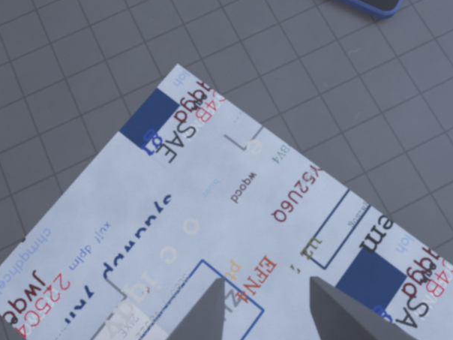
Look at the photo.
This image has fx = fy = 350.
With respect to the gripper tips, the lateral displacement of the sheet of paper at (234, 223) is 0.7 inches to the left.
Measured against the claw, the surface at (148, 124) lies left.
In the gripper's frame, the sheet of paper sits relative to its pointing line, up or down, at 0.9 inches up.
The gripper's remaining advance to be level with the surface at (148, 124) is 3.6 inches.
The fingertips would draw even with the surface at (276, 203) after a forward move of 3.0 inches.
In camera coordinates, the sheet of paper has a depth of 9.4 inches.
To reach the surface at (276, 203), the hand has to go right.
